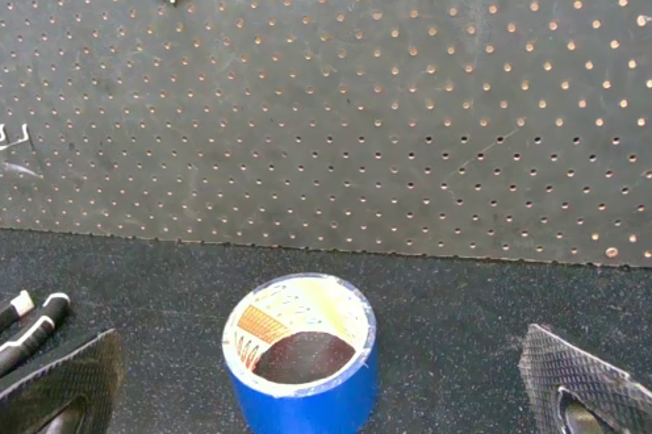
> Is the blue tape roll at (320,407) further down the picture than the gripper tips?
yes
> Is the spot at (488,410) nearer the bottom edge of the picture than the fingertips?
yes
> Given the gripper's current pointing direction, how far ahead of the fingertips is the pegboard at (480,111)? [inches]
9.3
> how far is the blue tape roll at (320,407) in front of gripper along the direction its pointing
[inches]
2.6
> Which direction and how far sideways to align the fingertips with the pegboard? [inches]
4.4 right
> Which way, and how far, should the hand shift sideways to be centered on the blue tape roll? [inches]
0.1 left
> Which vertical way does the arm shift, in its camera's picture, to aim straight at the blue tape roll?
down
